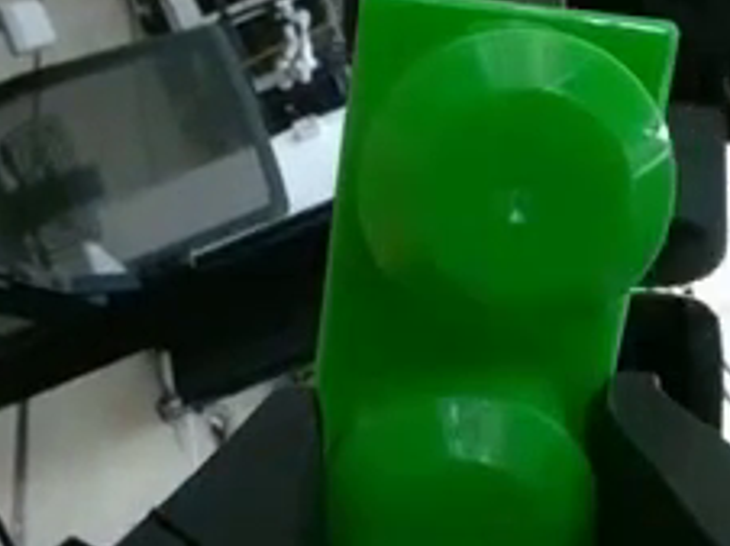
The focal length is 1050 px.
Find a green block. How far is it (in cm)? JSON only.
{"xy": [492, 315], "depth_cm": 9.5}
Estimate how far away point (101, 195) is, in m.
2.203
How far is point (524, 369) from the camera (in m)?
0.098
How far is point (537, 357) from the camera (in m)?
0.098
